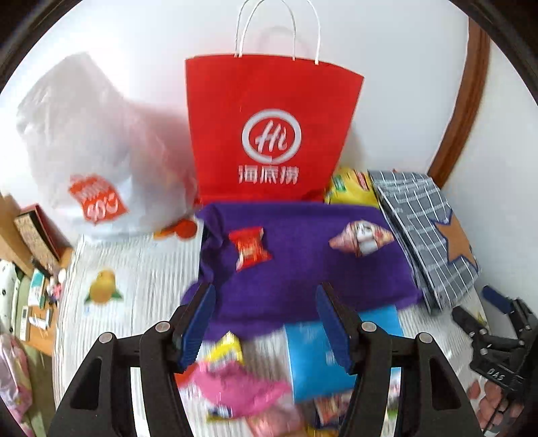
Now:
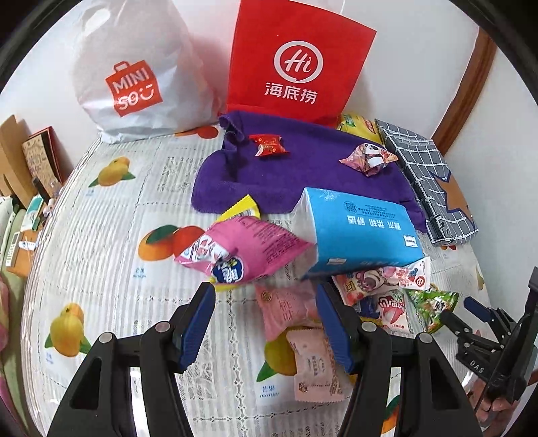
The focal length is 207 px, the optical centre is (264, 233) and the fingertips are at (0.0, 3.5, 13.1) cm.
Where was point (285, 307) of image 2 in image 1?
[270, 429]
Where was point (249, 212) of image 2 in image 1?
[232, 354]
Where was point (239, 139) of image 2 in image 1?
[217, 246]
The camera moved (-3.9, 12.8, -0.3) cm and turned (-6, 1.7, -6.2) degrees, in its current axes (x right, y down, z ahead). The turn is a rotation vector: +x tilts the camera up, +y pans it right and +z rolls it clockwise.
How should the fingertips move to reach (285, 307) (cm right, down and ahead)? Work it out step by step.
In image 1: (270, 429)
Lens distortion: too large to triangulate
Depth by eye ≈ 16.8 cm
Right of the camera ≈ 1.8 cm
Down from the camera ≈ 6.3 cm
From the fingertips = (right, down, depth) - fingertips = (1.8, 6.3, 16.8) - (0.0, 3.5, 13.1) = (1.8, 2.8, 3.7) cm
Would closing now pinch that exact spot? no
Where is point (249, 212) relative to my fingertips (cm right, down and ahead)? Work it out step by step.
In image 1: (232, 354)
Lens distortion: too large to triangulate
Depth by eye ≈ 21.0 cm
Right of the camera = (x - centre x) * depth / focal length = (249 - 264) * 21.0 / 207 = -1.5 cm
Down from the camera = (y - centre y) * depth / focal length = (212 - 233) * 21.0 / 207 = -2.1 cm
From the fingertips = (right, down, depth) - fingertips = (-1.5, -2.1, 21.0) - (0.0, 3.5, 13.1) = (-1.5, -5.6, 7.9) cm
Would closing now pinch that exact spot? no
